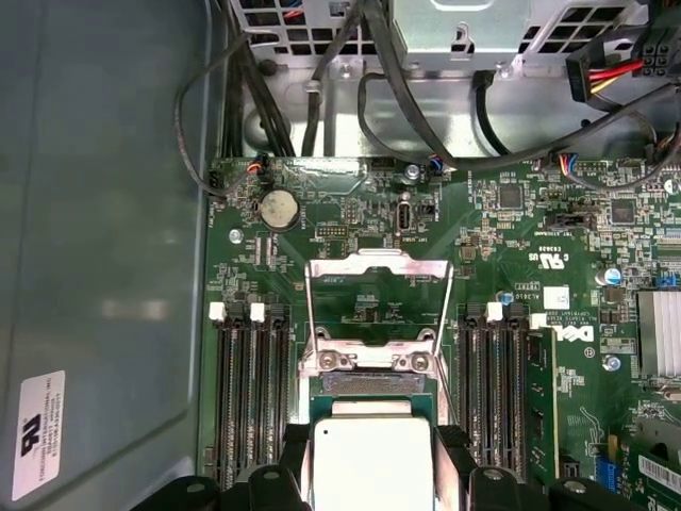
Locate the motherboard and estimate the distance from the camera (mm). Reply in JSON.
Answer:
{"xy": [511, 244], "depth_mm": 220}

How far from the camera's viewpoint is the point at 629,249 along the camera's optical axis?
0.217 metres

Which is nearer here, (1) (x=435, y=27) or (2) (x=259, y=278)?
(1) (x=435, y=27)

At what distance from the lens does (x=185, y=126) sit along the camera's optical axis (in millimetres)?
205

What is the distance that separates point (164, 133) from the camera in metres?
0.183

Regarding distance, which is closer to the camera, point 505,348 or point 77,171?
point 77,171

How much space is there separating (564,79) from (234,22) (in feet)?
0.619

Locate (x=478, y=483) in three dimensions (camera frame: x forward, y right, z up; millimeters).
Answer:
(99, 33, -53)

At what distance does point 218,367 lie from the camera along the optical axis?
0.710 ft

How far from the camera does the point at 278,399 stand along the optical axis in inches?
8.50

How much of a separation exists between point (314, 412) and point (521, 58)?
0.221 meters

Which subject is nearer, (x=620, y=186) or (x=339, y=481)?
(x=339, y=481)

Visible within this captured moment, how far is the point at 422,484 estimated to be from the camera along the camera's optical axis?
5.57 inches

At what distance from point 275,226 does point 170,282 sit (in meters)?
0.059

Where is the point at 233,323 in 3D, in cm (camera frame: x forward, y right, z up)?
(21.0, -5.2, -3.1)

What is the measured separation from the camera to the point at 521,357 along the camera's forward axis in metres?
0.209

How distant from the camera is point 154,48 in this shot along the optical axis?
0.567 ft

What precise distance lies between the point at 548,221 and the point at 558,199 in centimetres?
1.3
